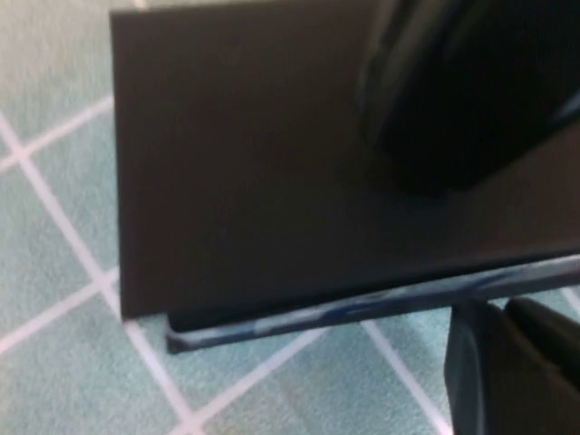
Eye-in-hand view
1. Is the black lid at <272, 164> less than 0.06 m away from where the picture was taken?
no
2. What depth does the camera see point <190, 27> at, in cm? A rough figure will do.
Looks like 13 cm.
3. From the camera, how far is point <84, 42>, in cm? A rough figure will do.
Point <84, 42> sits about 16 cm away.
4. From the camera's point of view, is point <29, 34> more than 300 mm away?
no
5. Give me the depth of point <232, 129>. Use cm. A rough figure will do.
Estimated at 12 cm.
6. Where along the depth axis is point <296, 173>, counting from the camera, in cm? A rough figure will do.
Approximately 12 cm.
